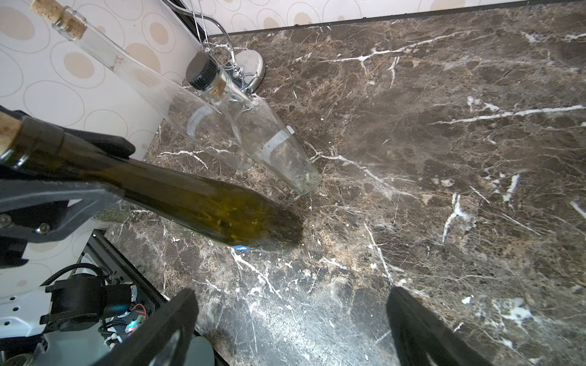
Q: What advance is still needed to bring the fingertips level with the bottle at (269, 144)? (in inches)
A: around 6.9 inches
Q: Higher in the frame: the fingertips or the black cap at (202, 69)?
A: the black cap at (202, 69)
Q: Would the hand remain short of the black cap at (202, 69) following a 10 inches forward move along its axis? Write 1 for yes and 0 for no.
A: 0
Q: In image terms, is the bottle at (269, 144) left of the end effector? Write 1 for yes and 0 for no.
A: 1
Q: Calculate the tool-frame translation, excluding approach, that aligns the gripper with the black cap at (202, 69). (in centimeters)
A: 7.5 centimeters left, then 9.0 centimeters up
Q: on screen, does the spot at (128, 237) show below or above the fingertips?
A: above
